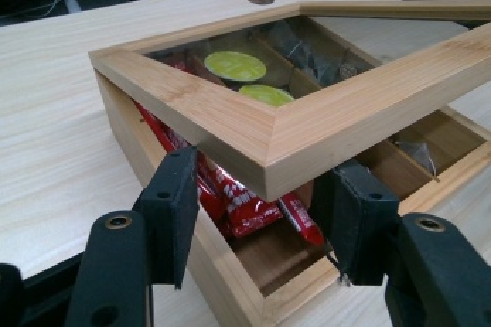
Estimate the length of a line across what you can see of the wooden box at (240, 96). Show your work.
True span: about 29.0 cm
Endpoints: (98, 81), (468, 120)
Span in the image = sqrt((468 - 98)^2 + (120 - 81)^2) = 372 px
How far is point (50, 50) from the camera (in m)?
0.394
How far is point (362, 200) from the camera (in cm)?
7.0
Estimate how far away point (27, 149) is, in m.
0.284
